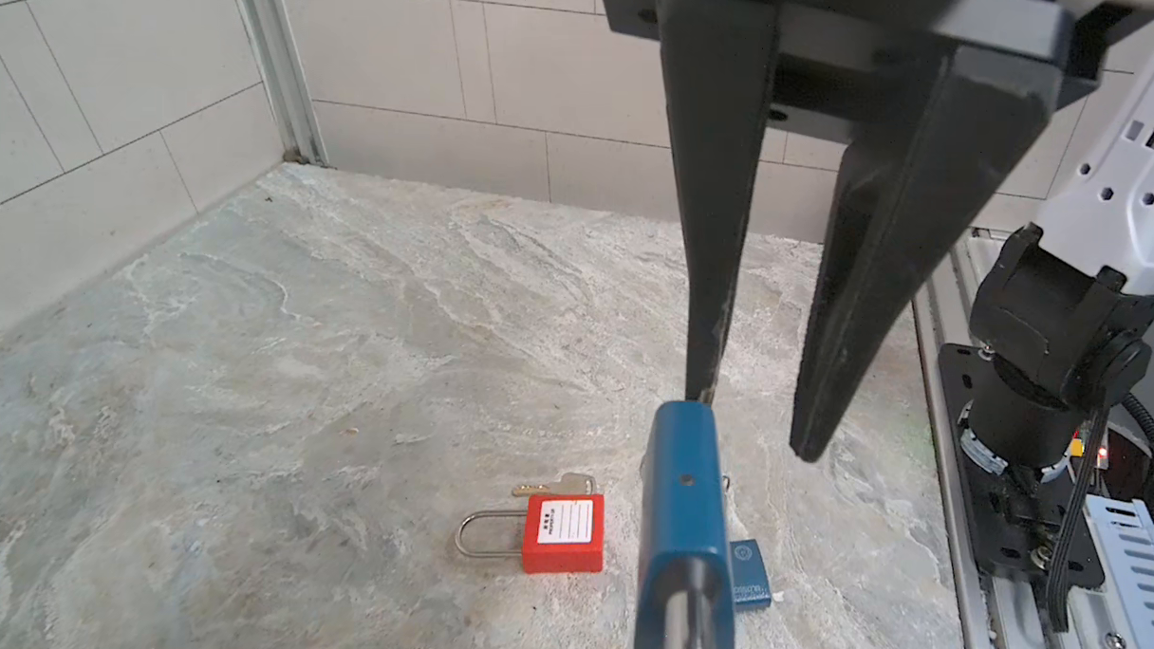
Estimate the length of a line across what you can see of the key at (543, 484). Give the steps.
True size ≈ 5.0 cm
Edges: (516, 486), (594, 483)
Size in the image = √((594 − 516)² + (486 − 483)²) = 78 px
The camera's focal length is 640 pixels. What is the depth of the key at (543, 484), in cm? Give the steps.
Distance from the camera = focal length × true size / size in the image = 640 × 5.0 / 78 = 41.0 cm
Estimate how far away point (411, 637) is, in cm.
34.1
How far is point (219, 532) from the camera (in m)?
0.38
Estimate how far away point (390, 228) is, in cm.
65.2
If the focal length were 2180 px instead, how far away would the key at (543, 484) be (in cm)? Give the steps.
Distance from the camera = focal length × true size / size in the image = 2180 × 5.0 / 78 = 139.7 cm
